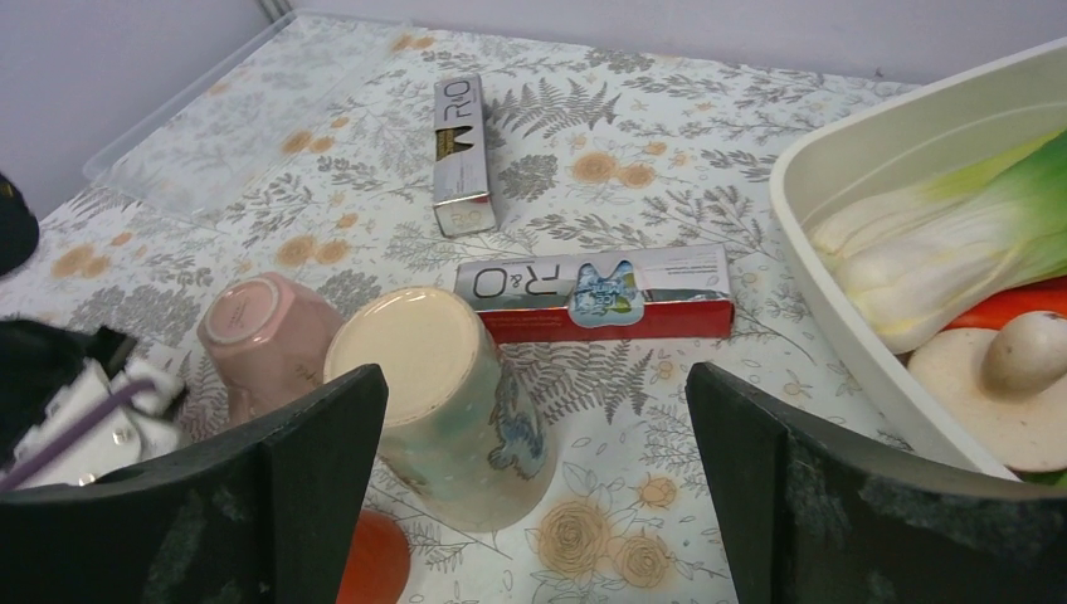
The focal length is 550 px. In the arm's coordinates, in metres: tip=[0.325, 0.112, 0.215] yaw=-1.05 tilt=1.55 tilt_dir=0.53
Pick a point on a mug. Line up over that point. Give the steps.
Mug: at (468, 443)
Spot straight below the gripper: (610, 559)
Offset right in the image ≈ -0.051 m
Offset up in the image ≈ 0.026 m
Image right, in the arm's axes = (cos(yaw), sin(yaw)) = (cos(-1.05), sin(-1.05)) = (0.498, -0.867)
Image up, in the arm's axes = (-sin(yaw), cos(yaw)) = (0.867, 0.498)
Move = offset right · image right + offset up · image up = -0.051 · (0.498, -0.867) + 0.026 · (0.867, 0.498) = (-0.003, 0.057) m
Goal = tip + move = (0.325, 0.112) + (-0.003, 0.057) = (0.322, 0.169) m
Distance to move = √((-0.003)² + 0.057²) = 0.057 m
Lined up before moving (within 0.02 m)? 0.057 ≥ 0.02, so no
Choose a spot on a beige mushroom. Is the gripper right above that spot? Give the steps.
Beige mushroom: at (990, 371)
Spot straight below the gripper: (610, 559)
Offset right in the image ≈ 0.197 m
Offset up in the image ≈ 0.061 m
Image right, in the arm's axes = (cos(yaw), sin(yaw)) = (cos(-1.05), sin(-1.05)) = (0.498, -0.867)
Image up, in the arm's axes = (-sin(yaw), cos(yaw)) = (0.867, 0.498)
Move = offset right · image right + offset up · image up = 0.197 · (0.498, -0.867) + 0.061 · (0.867, 0.498) = (0.151, -0.140) m
Goal = tip + move = (0.325, 0.112) + (0.151, -0.140) = (0.476, -0.028) m
Distance to move = √(0.151² + (-0.140)²) = 0.206 m
Lined up (within 0.02 m)? 0.206 ≥ 0.02, so no
